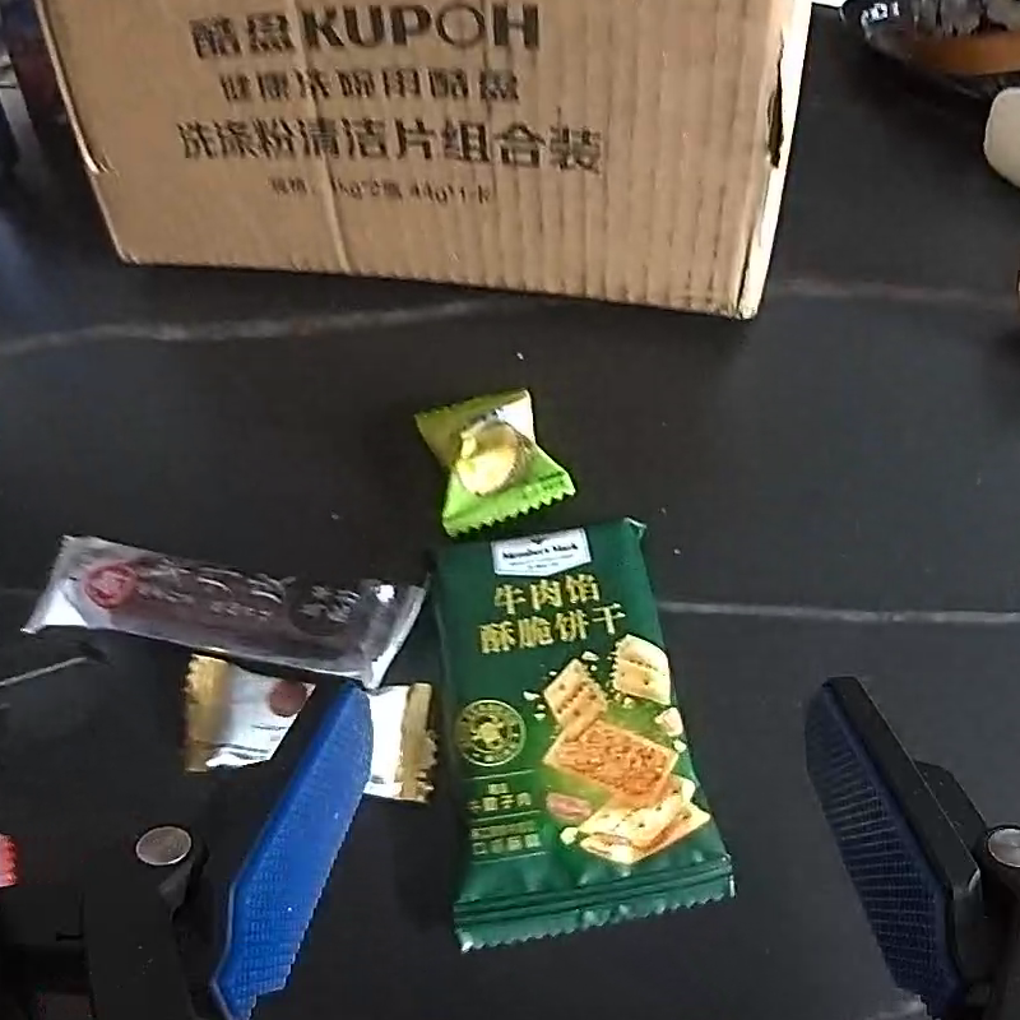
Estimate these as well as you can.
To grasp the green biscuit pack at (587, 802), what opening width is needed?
about 4.5cm
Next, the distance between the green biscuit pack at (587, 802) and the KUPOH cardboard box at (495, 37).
about 17.1cm
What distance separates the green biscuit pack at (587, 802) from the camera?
about 13.8cm
